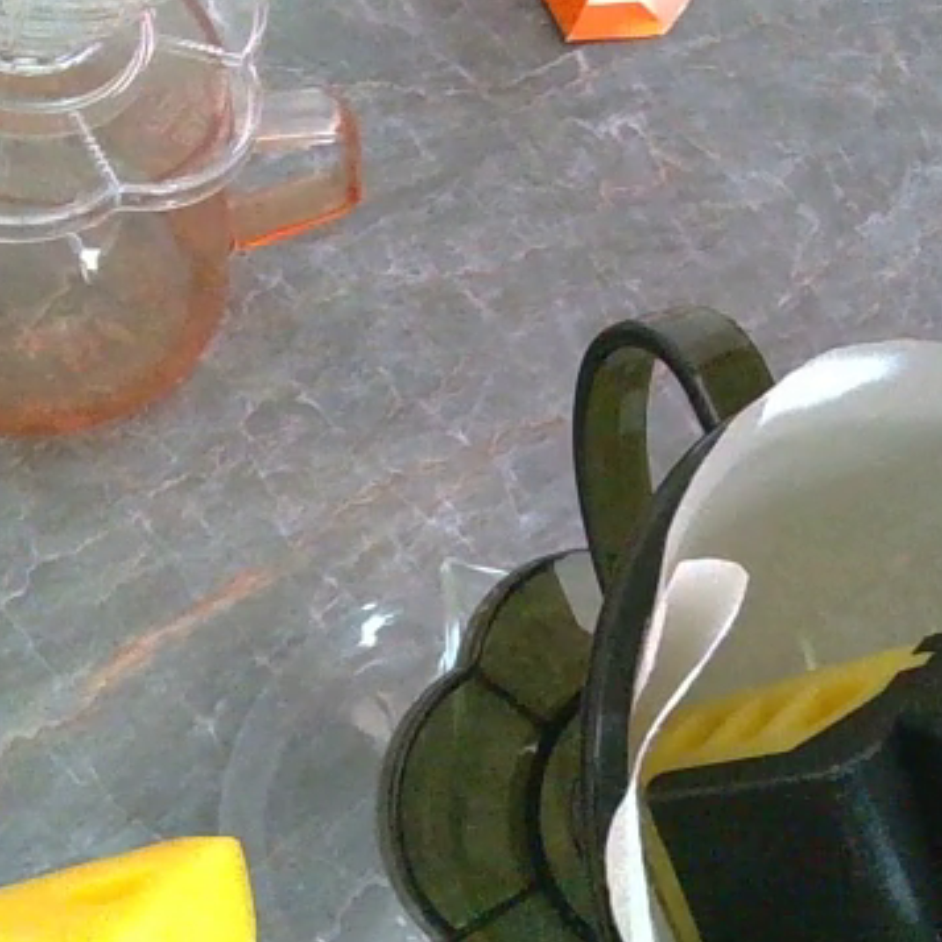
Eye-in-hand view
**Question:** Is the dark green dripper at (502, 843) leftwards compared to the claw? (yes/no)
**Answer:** yes

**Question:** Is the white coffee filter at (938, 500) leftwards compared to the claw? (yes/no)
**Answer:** no

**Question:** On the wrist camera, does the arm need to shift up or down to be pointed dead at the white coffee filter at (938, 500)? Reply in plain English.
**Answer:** Go up to aim at the white coffee filter at (938, 500).

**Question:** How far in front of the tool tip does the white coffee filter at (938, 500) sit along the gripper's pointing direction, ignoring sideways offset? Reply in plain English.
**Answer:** Around 6 centimetres forward.

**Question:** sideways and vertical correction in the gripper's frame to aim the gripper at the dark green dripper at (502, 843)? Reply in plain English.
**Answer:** The in-plane displacement from the gripper axis to the dark green dripper at (502, 843) amounts to 1 centimetre left and 5 centimetres down.

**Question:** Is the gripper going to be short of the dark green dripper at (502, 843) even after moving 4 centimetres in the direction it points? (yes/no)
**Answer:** yes

